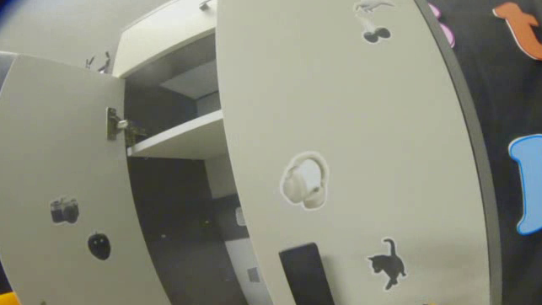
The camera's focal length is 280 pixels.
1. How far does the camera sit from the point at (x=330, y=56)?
About 0.292 metres.
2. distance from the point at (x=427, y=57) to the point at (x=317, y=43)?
They're about 0.136 metres apart.
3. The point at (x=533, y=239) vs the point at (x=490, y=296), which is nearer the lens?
The point at (x=490, y=296) is closest.
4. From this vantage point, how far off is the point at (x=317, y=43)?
It's roughly 0.296 metres from the lens.
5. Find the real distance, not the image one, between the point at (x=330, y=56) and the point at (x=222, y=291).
Around 0.570 metres.
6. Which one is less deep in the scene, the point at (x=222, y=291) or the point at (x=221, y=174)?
The point at (x=222, y=291) is in front.
